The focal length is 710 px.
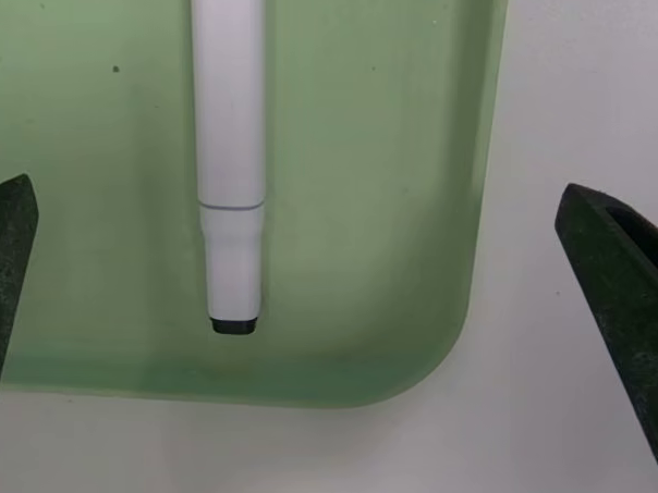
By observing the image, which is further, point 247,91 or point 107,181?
point 107,181

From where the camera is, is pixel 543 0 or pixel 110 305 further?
pixel 110 305

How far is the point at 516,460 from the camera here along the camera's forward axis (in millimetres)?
213

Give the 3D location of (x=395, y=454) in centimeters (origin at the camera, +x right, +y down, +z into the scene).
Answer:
(1.9, 6.1, 21.3)

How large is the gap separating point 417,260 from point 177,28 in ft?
0.270

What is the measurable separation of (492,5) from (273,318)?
0.095 m

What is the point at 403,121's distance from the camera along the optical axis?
167mm

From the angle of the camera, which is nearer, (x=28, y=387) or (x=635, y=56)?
(x=635, y=56)

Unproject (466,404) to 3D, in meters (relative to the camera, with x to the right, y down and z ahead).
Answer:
(0.038, 0.044, 0.205)

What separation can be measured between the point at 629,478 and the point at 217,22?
173 millimetres

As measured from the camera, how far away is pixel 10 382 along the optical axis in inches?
7.59

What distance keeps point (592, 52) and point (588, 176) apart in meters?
0.030

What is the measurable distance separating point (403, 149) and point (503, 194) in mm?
28

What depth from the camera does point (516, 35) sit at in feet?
0.525

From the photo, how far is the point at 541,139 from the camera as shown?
6.72 inches

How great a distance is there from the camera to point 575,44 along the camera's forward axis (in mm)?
161

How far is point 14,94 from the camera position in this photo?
0.536ft

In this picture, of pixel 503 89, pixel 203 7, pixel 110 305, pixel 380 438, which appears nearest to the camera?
pixel 203 7

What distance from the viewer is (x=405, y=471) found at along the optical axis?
0.216 metres

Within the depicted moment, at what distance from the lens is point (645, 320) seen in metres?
0.103

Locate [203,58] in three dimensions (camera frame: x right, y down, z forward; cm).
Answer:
(-2.8, -4.1, 14.9)

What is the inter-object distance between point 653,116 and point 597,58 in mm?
20

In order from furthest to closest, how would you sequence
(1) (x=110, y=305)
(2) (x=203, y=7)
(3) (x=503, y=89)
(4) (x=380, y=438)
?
(4) (x=380, y=438), (1) (x=110, y=305), (3) (x=503, y=89), (2) (x=203, y=7)
